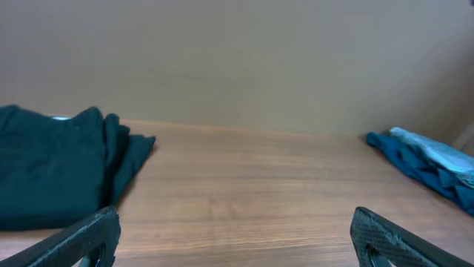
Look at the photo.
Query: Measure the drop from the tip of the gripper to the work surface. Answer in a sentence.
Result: The tool tip's height over the work surface is 19.6 centimeters.
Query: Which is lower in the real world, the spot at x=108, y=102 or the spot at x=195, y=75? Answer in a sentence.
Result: The one that's lower is the spot at x=108, y=102.
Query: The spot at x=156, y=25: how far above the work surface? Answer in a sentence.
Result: Measured up from the work surface, the spot at x=156, y=25 is at 22.5 centimeters.
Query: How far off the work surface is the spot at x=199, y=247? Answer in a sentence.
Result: The spot at x=199, y=247 is 0.0 centimeters above the work surface.
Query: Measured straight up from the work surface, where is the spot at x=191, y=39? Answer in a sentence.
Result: Measured up from the work surface, the spot at x=191, y=39 is at 20.7 centimeters.
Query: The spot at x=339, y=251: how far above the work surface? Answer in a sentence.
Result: Measured up from the work surface, the spot at x=339, y=251 is at 0.0 centimeters.
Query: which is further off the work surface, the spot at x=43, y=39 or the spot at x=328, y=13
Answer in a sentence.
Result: The one that's higher is the spot at x=328, y=13.
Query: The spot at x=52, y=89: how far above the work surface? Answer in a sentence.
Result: The spot at x=52, y=89 is 5.6 centimeters above the work surface.
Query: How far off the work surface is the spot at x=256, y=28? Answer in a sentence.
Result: Measured up from the work surface, the spot at x=256, y=28 is at 25.6 centimeters.
